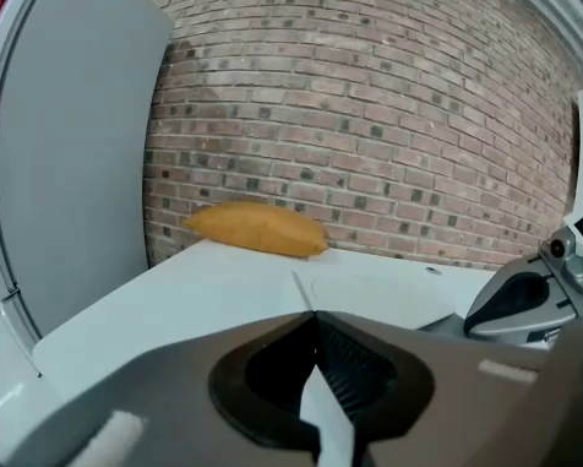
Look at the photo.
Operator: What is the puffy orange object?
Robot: It looks like a stuffed pouch or small cushion.
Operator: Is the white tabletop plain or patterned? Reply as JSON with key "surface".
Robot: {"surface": "plain"}
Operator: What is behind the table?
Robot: It is a brick wall.
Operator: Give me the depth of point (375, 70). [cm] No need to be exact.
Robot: 44
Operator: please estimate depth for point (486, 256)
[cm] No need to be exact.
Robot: 55
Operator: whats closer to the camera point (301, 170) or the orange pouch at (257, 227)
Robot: orange pouch at (257, 227)
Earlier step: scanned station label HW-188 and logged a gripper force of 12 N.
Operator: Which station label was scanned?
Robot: The scanned station label was HW-188.
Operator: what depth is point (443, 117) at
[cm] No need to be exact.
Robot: 44
